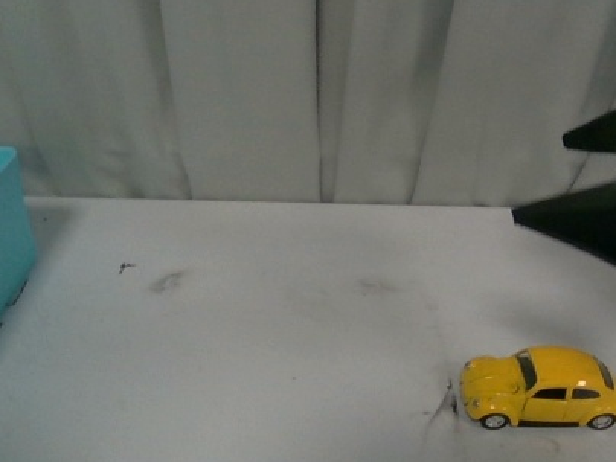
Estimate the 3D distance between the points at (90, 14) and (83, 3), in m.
0.009
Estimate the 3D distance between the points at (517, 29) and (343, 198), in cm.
21.9
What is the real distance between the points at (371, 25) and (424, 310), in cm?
22.8
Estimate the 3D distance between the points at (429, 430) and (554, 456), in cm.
7.7
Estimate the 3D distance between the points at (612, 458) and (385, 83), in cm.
32.1
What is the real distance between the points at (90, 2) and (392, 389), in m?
0.370
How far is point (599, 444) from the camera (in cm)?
37.9
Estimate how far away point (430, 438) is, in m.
0.383
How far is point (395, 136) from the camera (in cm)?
54.4
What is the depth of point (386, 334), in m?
0.490
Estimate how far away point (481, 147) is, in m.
0.532
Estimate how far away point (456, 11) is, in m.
0.452
